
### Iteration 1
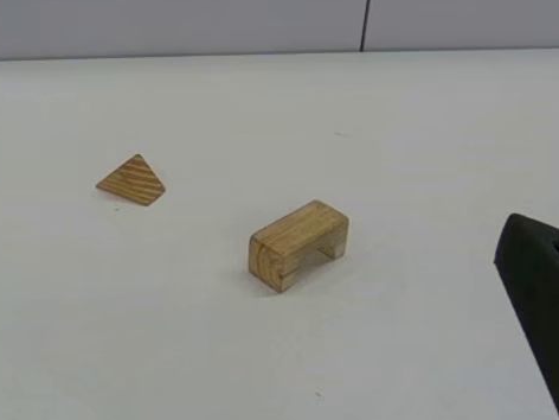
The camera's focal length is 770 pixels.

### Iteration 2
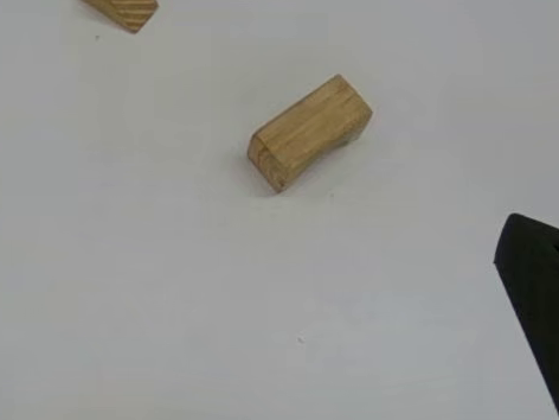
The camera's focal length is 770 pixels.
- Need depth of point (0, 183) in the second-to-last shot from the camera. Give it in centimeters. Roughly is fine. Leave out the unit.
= 56
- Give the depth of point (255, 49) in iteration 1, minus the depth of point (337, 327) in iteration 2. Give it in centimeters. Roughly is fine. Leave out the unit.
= 34
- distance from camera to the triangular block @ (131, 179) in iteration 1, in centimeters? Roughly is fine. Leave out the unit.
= 56
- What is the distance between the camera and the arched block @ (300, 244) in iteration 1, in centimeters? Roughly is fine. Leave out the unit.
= 47
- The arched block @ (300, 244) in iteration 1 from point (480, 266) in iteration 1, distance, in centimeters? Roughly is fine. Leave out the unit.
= 12
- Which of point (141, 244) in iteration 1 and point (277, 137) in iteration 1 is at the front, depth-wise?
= point (141, 244) in iteration 1
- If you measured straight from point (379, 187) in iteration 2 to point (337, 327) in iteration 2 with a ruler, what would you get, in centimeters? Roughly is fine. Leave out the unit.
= 8
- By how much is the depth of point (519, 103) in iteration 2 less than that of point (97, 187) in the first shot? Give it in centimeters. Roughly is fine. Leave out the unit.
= 8
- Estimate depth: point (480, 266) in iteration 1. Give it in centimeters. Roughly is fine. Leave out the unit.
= 51
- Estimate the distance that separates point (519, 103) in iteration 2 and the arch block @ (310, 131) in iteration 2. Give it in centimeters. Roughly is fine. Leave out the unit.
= 14
